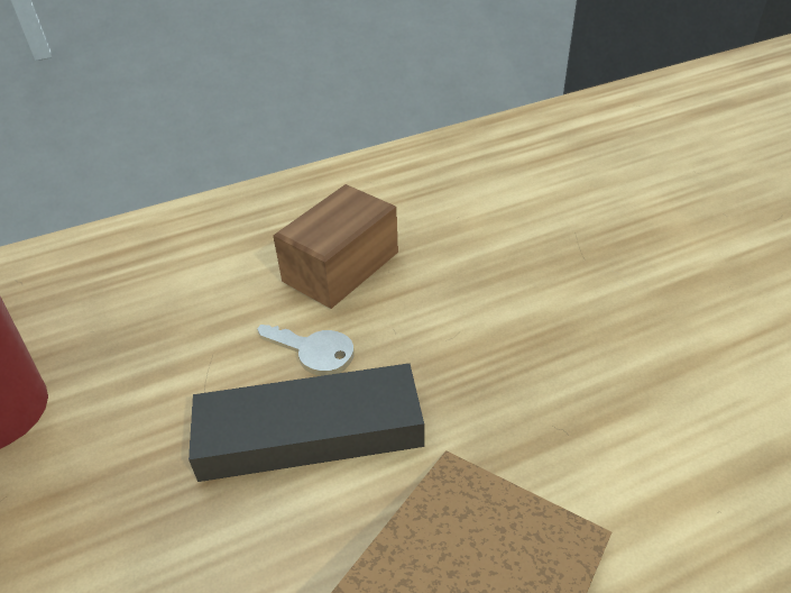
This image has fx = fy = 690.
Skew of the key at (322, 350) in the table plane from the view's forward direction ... 71°
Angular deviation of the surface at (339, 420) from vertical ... 90°
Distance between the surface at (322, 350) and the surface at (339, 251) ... 3.7 cm
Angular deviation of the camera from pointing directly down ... 47°
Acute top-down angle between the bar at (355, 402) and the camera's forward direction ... 82°
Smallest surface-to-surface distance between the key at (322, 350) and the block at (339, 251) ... 1.2 cm
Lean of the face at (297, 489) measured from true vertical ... 90°
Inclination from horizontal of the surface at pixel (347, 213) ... 0°
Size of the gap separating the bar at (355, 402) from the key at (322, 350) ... 1.0 cm
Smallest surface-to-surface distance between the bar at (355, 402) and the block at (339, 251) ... 4.1 cm
